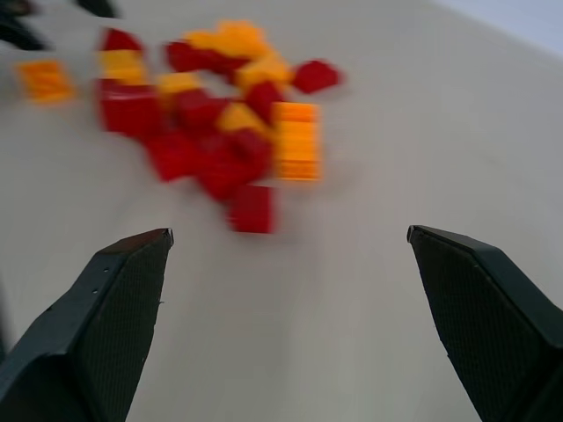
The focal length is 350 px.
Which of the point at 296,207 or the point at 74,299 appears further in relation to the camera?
the point at 296,207

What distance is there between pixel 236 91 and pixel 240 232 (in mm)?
180

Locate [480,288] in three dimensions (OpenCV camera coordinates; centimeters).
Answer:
(4.1, 1.6, 6.9)

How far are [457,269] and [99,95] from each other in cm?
28.2

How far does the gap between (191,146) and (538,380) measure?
0.243 meters

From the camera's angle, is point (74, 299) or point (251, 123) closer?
point (74, 299)

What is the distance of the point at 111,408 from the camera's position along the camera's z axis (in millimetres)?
64

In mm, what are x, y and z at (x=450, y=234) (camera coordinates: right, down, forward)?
(45, 6, 88)

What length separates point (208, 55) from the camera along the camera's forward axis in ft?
1.193

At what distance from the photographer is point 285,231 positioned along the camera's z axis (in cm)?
24.4

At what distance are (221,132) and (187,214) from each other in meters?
0.081

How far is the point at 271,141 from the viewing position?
11.44 inches

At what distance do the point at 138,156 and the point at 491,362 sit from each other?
26.8 cm

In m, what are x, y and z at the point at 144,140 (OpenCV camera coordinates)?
(-0.102, -0.054, 0.269)

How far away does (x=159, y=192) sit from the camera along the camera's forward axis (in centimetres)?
25.3

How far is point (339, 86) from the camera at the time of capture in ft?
1.303

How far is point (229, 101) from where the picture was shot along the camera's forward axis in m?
0.311

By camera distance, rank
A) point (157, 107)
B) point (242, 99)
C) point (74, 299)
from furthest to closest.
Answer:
1. point (242, 99)
2. point (157, 107)
3. point (74, 299)

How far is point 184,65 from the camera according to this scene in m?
0.360

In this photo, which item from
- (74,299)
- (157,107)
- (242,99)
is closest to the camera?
(74,299)

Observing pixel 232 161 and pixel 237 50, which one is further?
pixel 237 50

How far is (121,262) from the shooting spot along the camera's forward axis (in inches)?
2.79

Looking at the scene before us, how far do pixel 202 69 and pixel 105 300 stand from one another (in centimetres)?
35.8
